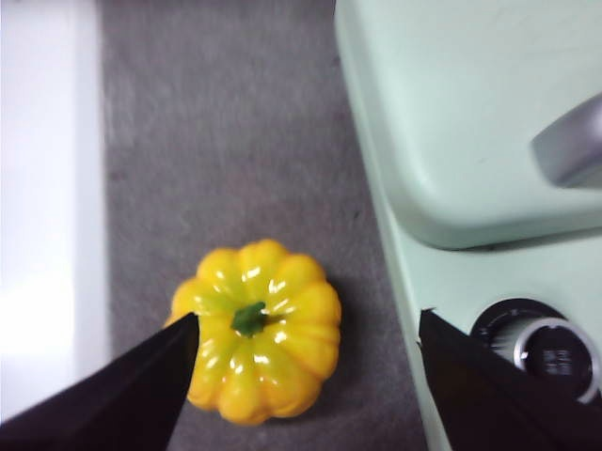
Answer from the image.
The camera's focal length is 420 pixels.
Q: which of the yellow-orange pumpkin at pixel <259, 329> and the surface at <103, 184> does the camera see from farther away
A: The surface at <103, 184>.
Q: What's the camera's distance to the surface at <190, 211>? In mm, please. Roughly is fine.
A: 246 mm.
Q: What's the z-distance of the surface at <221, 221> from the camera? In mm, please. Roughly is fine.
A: 245 mm.
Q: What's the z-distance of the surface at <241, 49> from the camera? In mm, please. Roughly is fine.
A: 282 mm.
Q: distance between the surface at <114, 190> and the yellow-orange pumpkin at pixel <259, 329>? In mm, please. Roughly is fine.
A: 133 mm.
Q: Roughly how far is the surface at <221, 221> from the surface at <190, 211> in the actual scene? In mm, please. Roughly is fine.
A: 19 mm.
